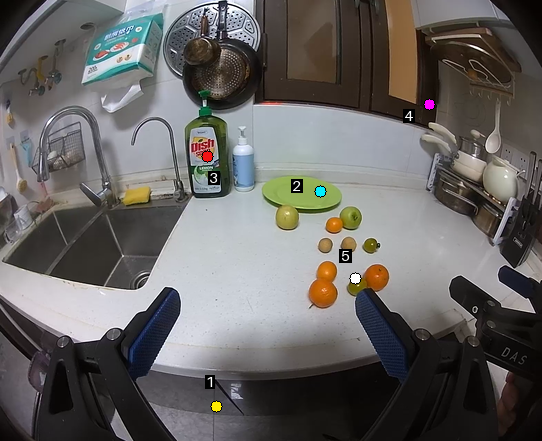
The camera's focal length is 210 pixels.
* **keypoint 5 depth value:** 29.3 centimeters
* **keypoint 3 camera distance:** 51.6 centimeters
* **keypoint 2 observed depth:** 61.4 centimeters
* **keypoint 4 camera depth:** 61.1 centimeters
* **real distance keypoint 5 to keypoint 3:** 44.5 centimeters
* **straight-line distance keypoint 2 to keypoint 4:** 67.1 centimeters
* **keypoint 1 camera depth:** 54.8 centimeters
